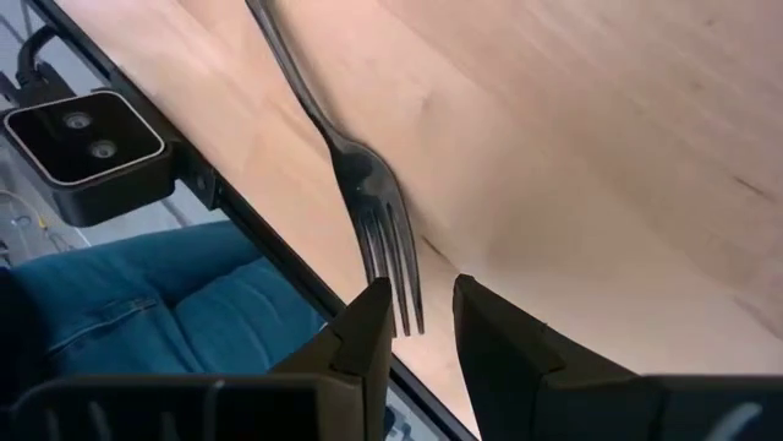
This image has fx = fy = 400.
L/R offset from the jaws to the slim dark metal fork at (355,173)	2.1 cm left
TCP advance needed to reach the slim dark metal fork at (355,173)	2.2 cm
